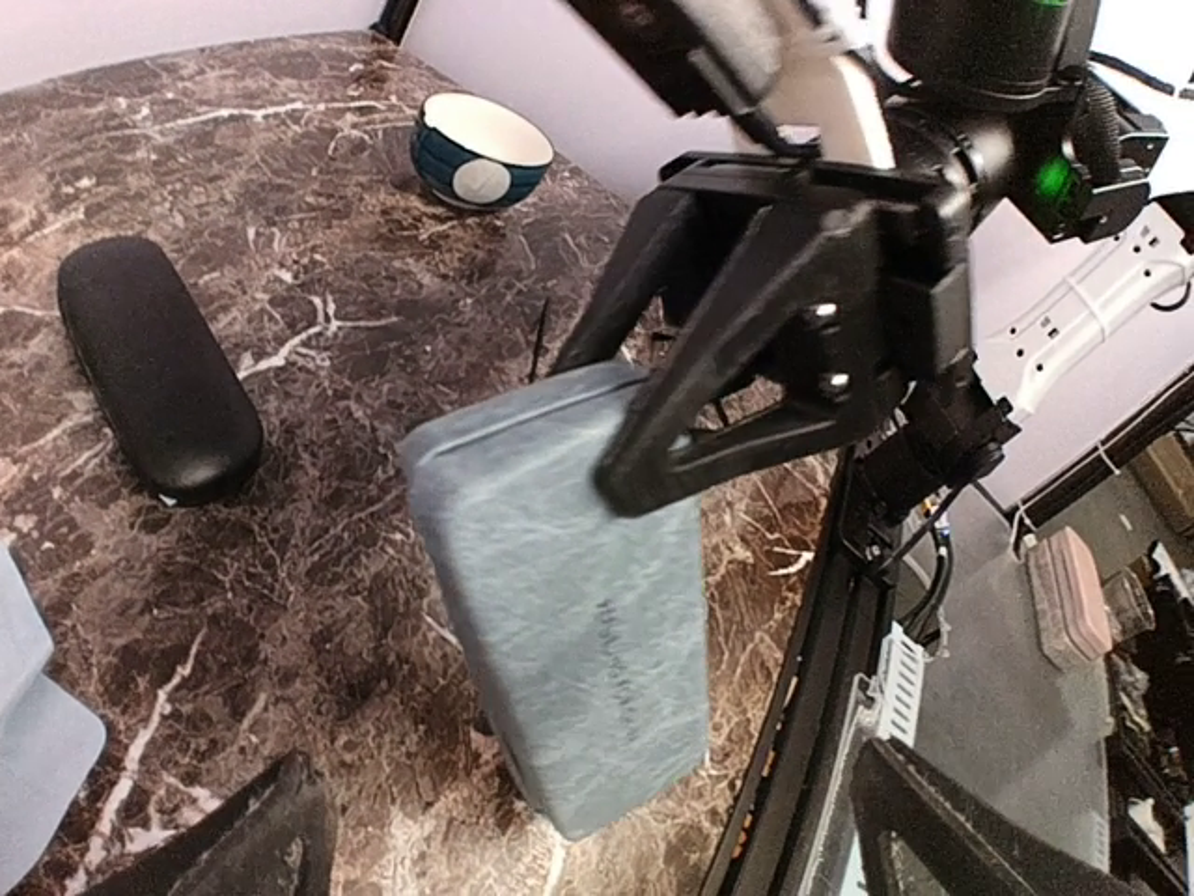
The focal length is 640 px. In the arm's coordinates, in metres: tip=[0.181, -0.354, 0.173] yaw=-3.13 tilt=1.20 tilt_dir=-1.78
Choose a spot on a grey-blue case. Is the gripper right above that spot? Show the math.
Grey-blue case: at (573, 602)
Spot straight below the gripper: (374, 850)
Gap right in the image ≈ 0.011 m
Gap up in the image ≈ 0.052 m
Image right, in the arm's axes = (cos(yaw), sin(yaw)) = (cos(-3.13), sin(-3.13)) = (-1.000, -0.012)
Image up, in the arm's axes = (-sin(yaw), cos(yaw)) = (0.012, -1.000)
Move = gap right × image right + gap up × image up = 0.011 × (-1.000, -0.012) + 0.052 × (0.012, -1.000) = (-0.010, -0.052) m
Goal = tip + move = (0.181, -0.354) + (-0.010, -0.052) = (0.171, -0.406) m
Length of the move = √((-0.010)² + (-0.052)²) = 0.053 m
Lined up (within 0.02 m)? 0.053 ≥ 0.02, so no
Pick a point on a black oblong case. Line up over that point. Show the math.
Black oblong case: at (176, 406)
Spot straight below the gripper: (374, 850)
Gap right in the image ≈ -0.123 m
Gap up in the image ≈ 0.147 m
Image right, in the arm's axes = (cos(yaw), sin(yaw)) = (cos(-3.13), sin(-3.13)) = (-1.000, -0.012)
Image up, in the arm's axes = (-sin(yaw), cos(yaw)) = (0.012, -1.000)
Move = gap right × image right + gap up × image up = -0.123 × (-1.000, -0.012) + 0.147 × (0.012, -1.000) = (0.125, -0.146) m
Goal = tip + move = (0.181, -0.354) + (0.125, -0.146) = (0.306, -0.500) m
Length of the move = √(0.125² + (-0.146)²) = 0.192 m
Already lined up (within 0.02 m)? 0.192 ≥ 0.02, so no
